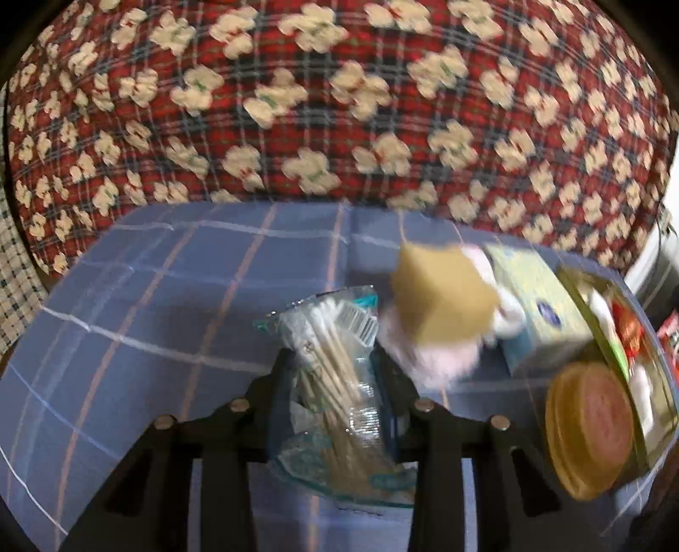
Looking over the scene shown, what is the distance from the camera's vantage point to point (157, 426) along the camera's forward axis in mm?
61

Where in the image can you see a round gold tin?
(590, 429)

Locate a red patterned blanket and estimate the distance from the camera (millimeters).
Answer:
(340, 106), 255 millimeters

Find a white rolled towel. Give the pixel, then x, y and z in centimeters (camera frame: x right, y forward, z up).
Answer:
(507, 316), at (13.6, 16.7, -2.0)

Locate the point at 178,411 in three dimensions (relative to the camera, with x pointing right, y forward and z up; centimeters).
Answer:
(-10.0, 13.5, -7.9)

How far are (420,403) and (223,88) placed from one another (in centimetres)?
36.5

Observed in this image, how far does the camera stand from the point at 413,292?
0.152 m

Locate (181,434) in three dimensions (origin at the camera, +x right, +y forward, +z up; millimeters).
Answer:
(-49, 65, -47)

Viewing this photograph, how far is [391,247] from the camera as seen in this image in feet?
0.979

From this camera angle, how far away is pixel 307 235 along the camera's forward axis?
0.298 metres

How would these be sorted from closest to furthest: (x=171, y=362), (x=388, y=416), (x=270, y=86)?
(x=388, y=416) → (x=171, y=362) → (x=270, y=86)

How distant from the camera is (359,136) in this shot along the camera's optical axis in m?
0.285

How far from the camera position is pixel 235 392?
0.499 ft

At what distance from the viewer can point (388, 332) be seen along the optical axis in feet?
0.575

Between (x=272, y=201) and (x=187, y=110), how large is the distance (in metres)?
0.189

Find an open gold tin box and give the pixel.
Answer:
[662,408]

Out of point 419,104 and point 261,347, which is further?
point 419,104

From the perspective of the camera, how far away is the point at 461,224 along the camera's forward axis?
0.387 meters

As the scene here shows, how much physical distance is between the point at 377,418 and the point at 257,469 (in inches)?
3.31

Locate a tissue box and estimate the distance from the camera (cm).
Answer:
[535, 314], 16.0 cm

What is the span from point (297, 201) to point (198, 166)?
0.539ft

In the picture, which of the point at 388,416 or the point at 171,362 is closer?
the point at 388,416

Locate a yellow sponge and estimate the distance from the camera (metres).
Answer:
[441,297], 0.133 metres
